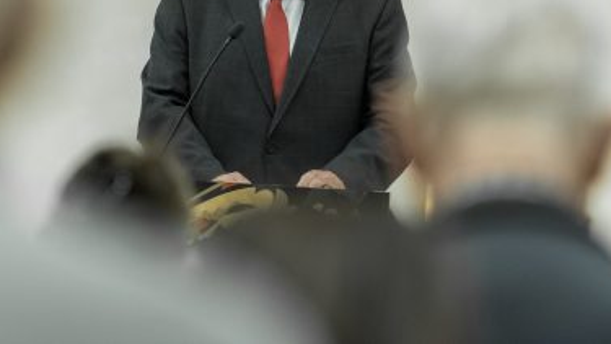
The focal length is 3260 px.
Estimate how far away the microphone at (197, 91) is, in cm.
874.6
